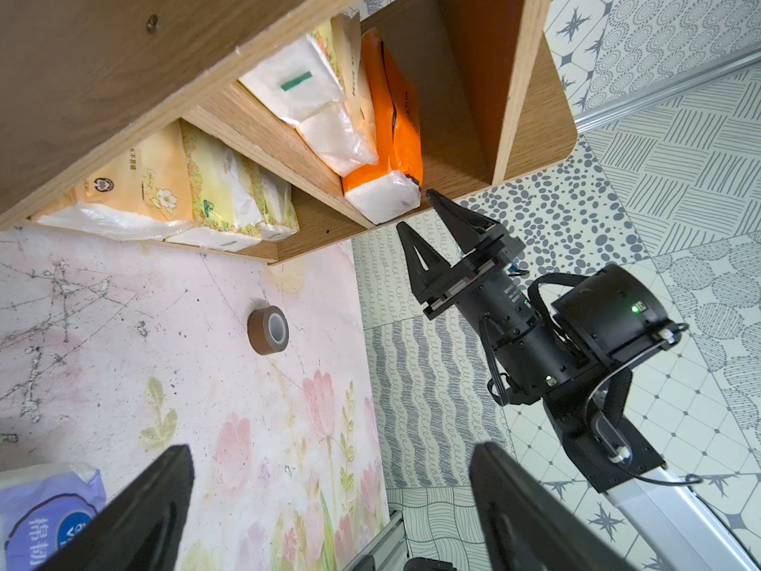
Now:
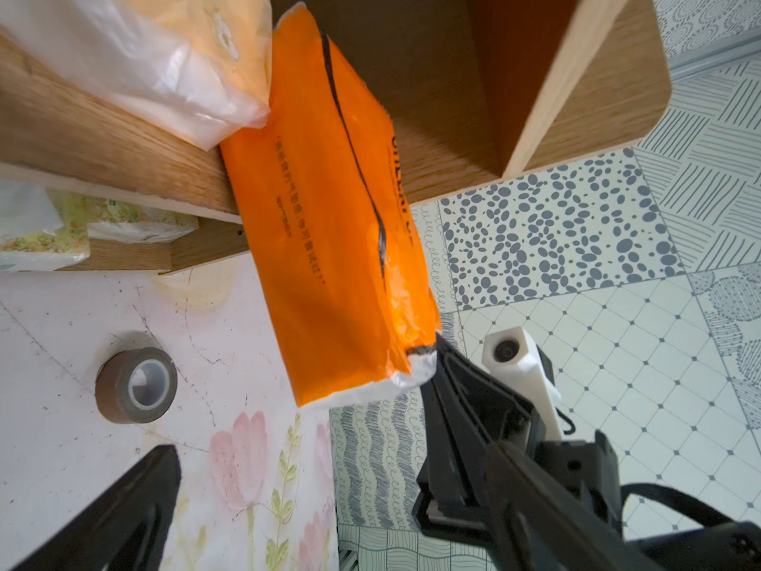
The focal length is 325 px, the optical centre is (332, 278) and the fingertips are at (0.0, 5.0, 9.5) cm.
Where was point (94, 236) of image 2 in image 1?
[261, 230]
